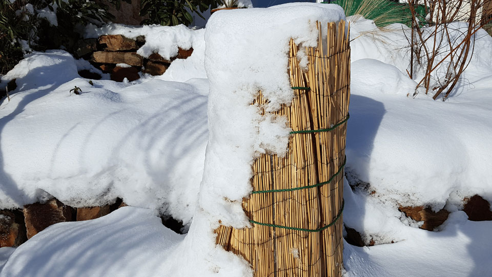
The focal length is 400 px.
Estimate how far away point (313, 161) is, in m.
1.099
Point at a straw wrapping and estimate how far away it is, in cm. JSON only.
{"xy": [303, 229], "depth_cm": 111.1}
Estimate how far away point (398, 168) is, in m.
1.508
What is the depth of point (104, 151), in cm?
158.9
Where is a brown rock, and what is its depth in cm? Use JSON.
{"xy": [118, 58], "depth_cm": 287.5}
